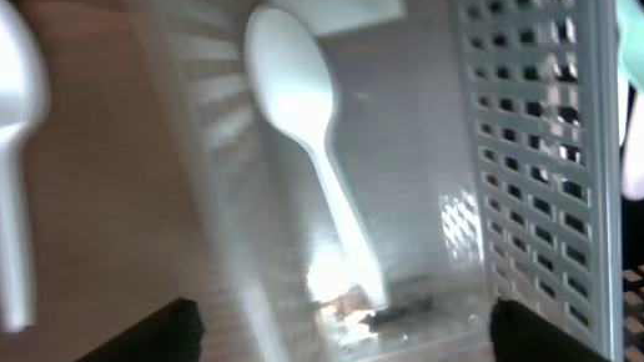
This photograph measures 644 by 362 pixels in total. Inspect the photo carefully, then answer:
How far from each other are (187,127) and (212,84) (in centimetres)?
2.5

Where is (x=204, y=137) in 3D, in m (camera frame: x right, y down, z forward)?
(-0.058, -0.021, 0.202)

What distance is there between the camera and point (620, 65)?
19.1cm

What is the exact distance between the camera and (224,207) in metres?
0.212

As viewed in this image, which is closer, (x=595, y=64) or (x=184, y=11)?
(x=595, y=64)

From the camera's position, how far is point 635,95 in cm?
19.7

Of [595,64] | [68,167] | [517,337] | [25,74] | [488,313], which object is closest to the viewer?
[517,337]

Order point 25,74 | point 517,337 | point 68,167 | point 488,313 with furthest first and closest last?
point 488,313 > point 68,167 > point 25,74 > point 517,337

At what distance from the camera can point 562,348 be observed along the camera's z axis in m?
0.066

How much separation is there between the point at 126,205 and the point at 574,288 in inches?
8.17

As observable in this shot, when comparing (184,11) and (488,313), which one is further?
(488,313)

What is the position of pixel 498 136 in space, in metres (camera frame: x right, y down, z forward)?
(0.082, -0.021, 0.184)

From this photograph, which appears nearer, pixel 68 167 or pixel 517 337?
pixel 517 337

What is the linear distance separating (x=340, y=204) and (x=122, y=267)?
119 millimetres

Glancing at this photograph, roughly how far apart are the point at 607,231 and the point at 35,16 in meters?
0.245

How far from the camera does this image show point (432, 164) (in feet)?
0.699

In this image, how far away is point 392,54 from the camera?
19.6 centimetres

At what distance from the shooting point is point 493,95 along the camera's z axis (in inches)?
7.08

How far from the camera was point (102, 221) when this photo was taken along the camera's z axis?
210 millimetres

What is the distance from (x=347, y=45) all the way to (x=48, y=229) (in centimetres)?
17.5

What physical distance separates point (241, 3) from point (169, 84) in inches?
2.00

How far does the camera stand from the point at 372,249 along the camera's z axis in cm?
22.4

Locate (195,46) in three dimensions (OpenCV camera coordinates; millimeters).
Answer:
(-59, -62, 190)
